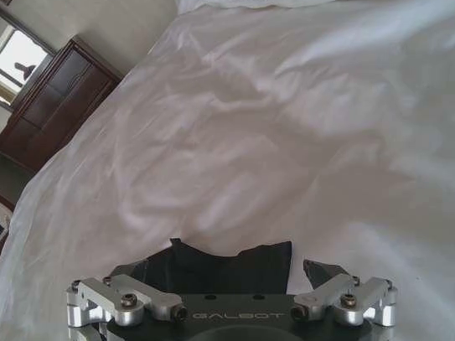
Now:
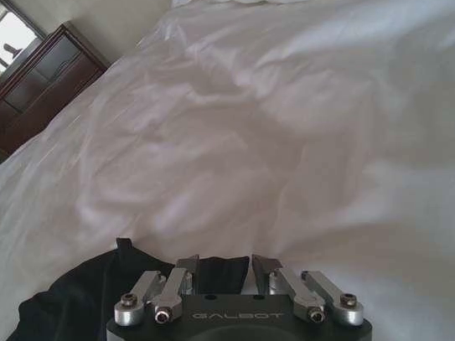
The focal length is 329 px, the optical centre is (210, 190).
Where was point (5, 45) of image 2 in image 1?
[16, 64]
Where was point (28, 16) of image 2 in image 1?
[37, 34]
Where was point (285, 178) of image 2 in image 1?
[316, 175]
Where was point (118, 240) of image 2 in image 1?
[172, 239]
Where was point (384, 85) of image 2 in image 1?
[397, 86]
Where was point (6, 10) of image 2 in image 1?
[13, 30]
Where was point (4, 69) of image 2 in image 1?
[18, 87]
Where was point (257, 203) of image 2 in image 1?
[294, 198]
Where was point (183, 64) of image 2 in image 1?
[202, 73]
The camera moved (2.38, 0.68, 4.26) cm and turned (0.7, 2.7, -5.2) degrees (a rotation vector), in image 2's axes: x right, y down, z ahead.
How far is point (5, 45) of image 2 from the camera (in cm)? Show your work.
Same point in image 1: (16, 64)
Lens distortion: small
Corrected for the turn = (16, 64) rotated by (-0.7, -2.7, 5.2) degrees = (8, 47)
Parallax in x = 8 - 5 = 3 px, too small to triangulate
Depth by eye ≈ 273.9 cm
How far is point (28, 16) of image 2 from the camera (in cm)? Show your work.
Same point in image 1: (37, 34)
Lens distortion: small
Corrected for the turn = (37, 34) rotated by (-0.7, -2.7, 5.2) degrees = (33, 19)
Parallax in x = 33 - 28 = 5 px, too small to triangulate
Depth by eye ≈ 271.7 cm
